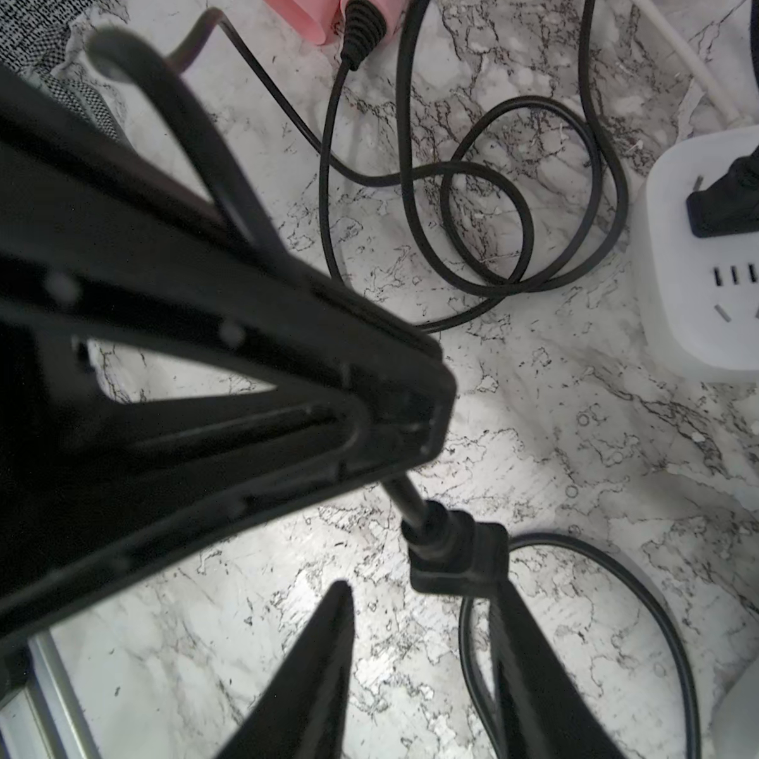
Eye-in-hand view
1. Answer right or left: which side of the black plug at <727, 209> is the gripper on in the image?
left
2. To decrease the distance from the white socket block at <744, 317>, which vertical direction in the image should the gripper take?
up
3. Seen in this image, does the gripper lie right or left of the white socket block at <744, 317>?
left
